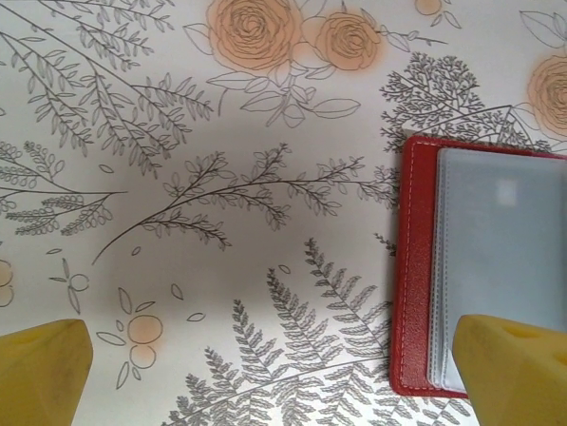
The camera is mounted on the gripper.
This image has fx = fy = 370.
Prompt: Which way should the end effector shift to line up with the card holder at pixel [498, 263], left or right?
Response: right

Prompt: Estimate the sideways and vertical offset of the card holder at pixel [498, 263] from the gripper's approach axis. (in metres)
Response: 0.097 right / 0.022 down

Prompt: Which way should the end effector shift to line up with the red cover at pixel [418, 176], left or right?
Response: right

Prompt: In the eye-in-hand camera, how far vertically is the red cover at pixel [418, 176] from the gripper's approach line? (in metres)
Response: 0.013 up

